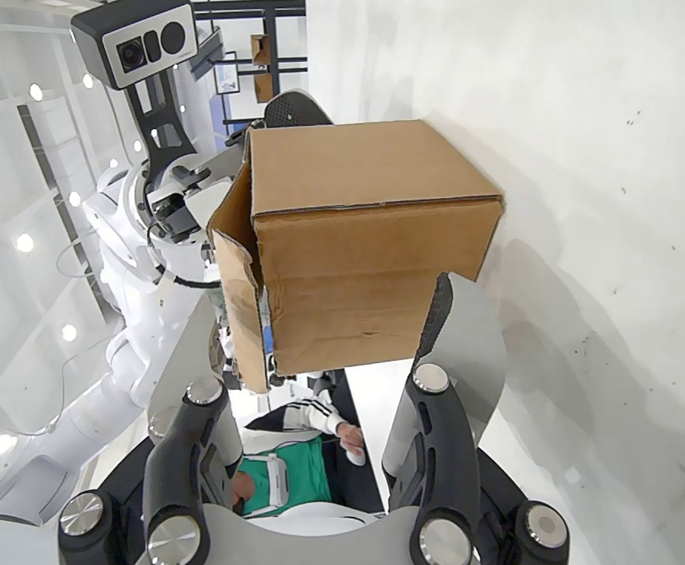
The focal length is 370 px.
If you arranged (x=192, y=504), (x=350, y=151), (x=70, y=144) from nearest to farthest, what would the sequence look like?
1. (x=192, y=504)
2. (x=350, y=151)
3. (x=70, y=144)

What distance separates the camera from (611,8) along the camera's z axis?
0.242 feet

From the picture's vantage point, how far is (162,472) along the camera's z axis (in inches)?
2.55

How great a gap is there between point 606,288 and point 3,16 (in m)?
5.822

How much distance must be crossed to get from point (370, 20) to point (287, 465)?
1334 millimetres

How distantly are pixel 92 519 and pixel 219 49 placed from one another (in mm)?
2884

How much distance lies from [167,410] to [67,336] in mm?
5210

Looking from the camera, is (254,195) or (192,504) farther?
(254,195)

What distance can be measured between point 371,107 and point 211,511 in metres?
0.260

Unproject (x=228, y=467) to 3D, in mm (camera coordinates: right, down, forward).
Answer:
(-30, 47, 88)

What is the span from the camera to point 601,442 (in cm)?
8.8

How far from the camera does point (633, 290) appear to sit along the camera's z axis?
77 millimetres

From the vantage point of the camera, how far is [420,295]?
135mm

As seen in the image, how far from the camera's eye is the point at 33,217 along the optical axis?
381.6 centimetres

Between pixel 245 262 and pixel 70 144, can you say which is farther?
pixel 70 144

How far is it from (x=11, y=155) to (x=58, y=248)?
43.15 inches

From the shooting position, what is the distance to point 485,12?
117mm

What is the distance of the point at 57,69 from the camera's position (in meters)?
4.283

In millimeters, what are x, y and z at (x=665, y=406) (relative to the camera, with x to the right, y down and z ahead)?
(64, 25, 71)

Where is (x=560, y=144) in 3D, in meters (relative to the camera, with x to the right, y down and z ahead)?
(0.054, -0.035, 0.094)

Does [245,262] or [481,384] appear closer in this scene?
[481,384]

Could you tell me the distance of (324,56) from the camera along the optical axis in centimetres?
40.4

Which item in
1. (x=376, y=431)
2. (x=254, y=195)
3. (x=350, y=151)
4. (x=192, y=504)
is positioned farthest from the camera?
(x=376, y=431)
